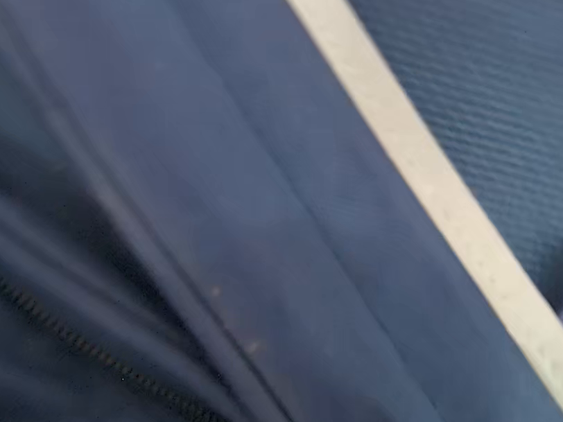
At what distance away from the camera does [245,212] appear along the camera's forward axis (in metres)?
0.099

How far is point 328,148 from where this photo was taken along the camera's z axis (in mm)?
102

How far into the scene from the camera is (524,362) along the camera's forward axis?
0.099m

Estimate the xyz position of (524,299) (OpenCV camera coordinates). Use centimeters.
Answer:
(5.6, 1.9, 10.1)

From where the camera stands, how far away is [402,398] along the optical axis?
97mm

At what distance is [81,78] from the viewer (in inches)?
3.52

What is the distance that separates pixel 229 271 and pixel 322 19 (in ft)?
0.182

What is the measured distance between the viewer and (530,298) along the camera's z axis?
0.101 m

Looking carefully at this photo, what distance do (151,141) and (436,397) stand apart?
3.06 inches

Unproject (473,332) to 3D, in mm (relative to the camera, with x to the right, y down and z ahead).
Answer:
(43, 26, 99)

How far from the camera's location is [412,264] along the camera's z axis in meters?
0.101

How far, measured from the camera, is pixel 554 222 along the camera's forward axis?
0.103m

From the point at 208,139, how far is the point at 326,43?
33 mm

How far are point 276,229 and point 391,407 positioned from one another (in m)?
0.043

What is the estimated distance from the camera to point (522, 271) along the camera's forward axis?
0.333 ft

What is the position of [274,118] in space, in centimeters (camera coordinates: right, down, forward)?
(-0.1, -1.8, 10.1)

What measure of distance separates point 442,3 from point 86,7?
76 millimetres
